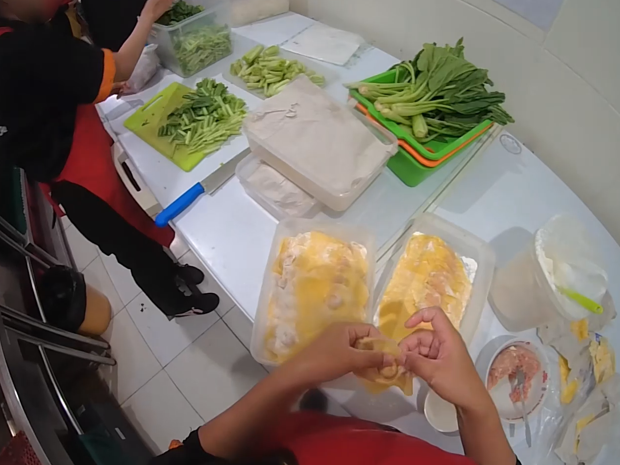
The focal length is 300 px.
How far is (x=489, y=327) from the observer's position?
18.72 inches

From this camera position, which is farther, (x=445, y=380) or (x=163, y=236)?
(x=163, y=236)

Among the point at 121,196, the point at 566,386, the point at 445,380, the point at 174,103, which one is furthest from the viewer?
the point at 174,103

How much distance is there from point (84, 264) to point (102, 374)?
2.269 ft

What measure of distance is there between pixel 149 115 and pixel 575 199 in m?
1.235

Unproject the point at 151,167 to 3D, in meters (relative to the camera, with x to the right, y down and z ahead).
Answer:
(-0.373, -0.152, 0.633)

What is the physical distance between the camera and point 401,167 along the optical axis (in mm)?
612

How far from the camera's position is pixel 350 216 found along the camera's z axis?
571 millimetres

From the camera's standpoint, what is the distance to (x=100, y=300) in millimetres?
1272

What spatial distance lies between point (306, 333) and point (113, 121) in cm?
79.5

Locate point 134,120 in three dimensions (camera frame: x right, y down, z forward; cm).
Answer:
(-49.4, -30.9, 70.4)

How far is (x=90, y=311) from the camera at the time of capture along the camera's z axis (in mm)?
1165

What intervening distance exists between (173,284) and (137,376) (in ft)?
1.729

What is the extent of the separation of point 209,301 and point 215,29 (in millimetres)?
1178

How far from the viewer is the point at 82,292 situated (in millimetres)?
1109

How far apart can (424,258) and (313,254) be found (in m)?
0.205

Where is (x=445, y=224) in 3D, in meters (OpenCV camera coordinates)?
(0.259, -0.016, 0.539)

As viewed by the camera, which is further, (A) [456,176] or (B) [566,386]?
(A) [456,176]

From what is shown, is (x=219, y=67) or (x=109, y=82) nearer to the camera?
(x=109, y=82)

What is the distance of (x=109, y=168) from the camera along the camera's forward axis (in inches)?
24.04

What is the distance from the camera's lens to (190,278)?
1451 millimetres

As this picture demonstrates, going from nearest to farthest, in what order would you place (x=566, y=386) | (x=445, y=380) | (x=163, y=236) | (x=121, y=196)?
(x=445, y=380), (x=566, y=386), (x=121, y=196), (x=163, y=236)

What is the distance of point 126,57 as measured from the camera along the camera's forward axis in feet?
1.670
